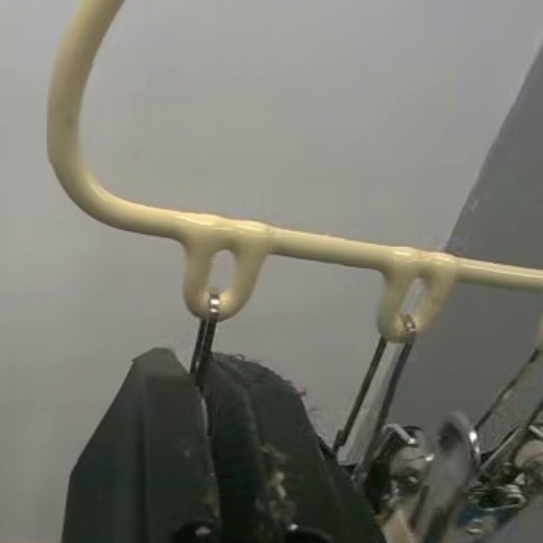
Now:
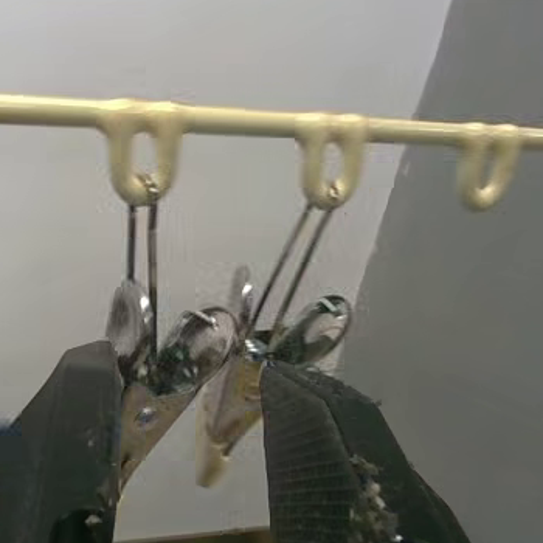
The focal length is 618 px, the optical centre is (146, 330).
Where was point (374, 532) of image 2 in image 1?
on the gripper
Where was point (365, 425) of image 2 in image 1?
on the gripper
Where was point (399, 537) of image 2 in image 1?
on the gripper
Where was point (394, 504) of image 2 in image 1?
on the gripper
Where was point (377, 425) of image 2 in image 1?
on the gripper
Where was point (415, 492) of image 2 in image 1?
on the gripper
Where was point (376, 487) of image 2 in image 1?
on the gripper
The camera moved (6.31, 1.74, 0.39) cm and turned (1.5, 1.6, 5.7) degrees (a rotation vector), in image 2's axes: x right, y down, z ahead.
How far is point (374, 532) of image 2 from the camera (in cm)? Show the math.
Same point in image 1: it moves with the camera, so can't triangulate
Depth by eye ≈ 6.5 cm
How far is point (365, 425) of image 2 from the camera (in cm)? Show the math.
Same point in image 1: it moves with the camera, so can't triangulate
Depth by eye ≈ 7.8 cm
